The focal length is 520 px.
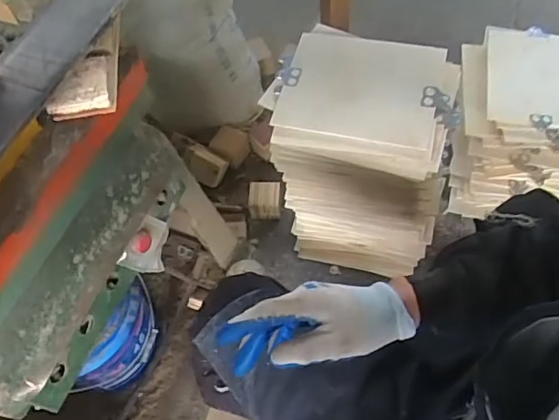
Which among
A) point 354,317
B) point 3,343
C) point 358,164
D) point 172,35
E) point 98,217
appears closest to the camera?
point 354,317

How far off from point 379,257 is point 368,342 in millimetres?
956

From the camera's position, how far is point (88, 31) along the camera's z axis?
654 mm

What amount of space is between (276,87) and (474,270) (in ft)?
2.242

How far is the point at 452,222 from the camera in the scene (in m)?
1.467

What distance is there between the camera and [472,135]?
1.285 meters

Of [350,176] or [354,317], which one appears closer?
[354,317]

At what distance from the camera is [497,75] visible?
1.329m

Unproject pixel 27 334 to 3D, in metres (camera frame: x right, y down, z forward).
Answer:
(-0.309, 0.152, 0.638)

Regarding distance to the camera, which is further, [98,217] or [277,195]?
[277,195]

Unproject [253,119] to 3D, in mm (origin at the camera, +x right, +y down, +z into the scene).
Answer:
(-84, -296, 1695)

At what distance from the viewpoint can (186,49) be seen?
60.17 inches

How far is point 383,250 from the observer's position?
1.380 meters

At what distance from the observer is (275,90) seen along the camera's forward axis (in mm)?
1074

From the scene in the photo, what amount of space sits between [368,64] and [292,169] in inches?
10.48

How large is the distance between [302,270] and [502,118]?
0.651m

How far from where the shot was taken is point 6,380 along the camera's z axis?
0.613 metres

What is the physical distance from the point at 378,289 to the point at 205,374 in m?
0.321

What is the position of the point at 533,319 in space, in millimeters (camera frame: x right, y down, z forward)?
(201, 86, 411)

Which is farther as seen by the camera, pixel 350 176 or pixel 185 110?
pixel 185 110

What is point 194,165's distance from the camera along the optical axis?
1.546 metres

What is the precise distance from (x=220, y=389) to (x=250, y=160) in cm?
102.2

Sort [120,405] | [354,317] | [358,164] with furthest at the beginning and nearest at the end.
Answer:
[120,405] > [358,164] > [354,317]
